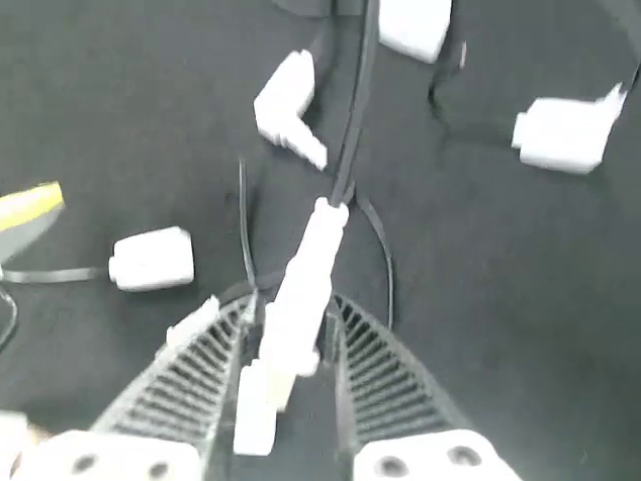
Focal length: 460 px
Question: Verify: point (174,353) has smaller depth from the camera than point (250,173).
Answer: Yes

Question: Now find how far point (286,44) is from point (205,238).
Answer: Roughly 16.1 centimetres

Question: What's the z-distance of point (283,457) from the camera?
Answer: Roughly 29.4 centimetres

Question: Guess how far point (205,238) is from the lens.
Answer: Roughly 32.5 centimetres

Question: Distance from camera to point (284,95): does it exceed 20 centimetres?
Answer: Yes

